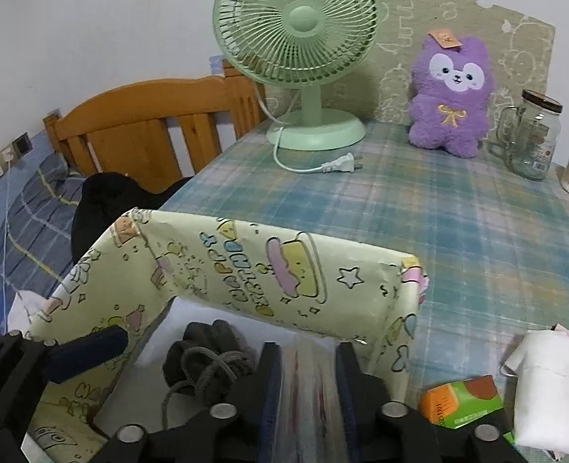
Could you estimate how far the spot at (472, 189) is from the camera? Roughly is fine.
0.36 meters
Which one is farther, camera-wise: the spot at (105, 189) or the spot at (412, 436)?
the spot at (105, 189)
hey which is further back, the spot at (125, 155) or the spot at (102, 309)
the spot at (125, 155)
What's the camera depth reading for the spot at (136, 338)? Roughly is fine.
0.21 meters
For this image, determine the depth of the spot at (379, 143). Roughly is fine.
0.48 meters
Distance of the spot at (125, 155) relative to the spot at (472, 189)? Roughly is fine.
0.94 meters
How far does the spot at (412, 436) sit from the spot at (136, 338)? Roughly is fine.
0.22 meters
